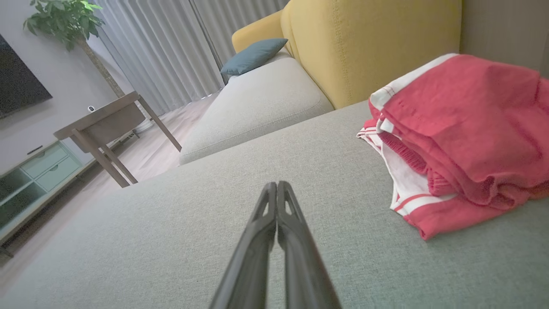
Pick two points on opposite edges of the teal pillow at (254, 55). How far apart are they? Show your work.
True size ~ 52.4 cm
Edges: (227, 74), (282, 38)
Apparent size = sqrt((282 - 227)**2 + (74 - 38)**2) = 66 px
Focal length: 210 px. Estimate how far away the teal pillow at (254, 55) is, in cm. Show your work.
Depth = focal length * true size / apparent size = 210 * 52.4 / 66 = 166.7 cm
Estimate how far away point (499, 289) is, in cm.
14.0
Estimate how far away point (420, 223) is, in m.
0.177
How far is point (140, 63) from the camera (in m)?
3.449
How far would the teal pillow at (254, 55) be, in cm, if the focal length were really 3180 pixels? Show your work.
Depth = focal length * true size / apparent size = 3180 * 52.4 / 66 = 2524.7 cm
